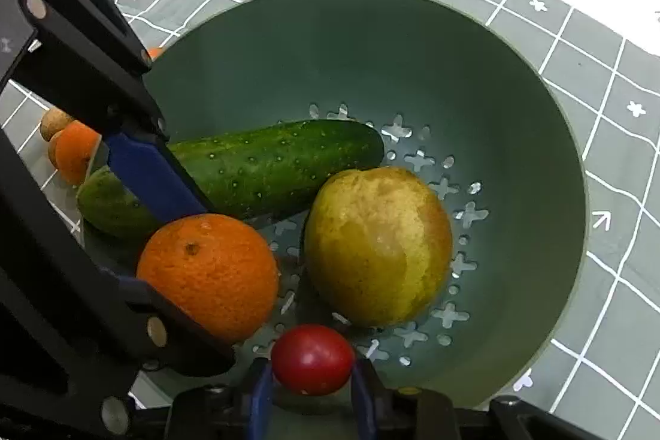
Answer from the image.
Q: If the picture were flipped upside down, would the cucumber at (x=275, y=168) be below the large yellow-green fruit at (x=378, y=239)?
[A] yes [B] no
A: [A]
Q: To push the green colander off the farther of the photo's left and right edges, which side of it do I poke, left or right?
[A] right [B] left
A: [A]
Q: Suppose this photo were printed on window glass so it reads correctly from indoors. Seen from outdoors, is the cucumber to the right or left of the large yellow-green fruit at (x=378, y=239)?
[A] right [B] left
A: [A]
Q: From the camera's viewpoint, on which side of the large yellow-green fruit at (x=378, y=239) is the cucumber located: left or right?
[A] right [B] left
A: [B]
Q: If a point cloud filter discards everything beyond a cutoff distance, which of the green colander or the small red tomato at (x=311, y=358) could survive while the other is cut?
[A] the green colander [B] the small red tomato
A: [B]
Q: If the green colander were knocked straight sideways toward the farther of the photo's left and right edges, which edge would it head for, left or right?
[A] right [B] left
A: [B]
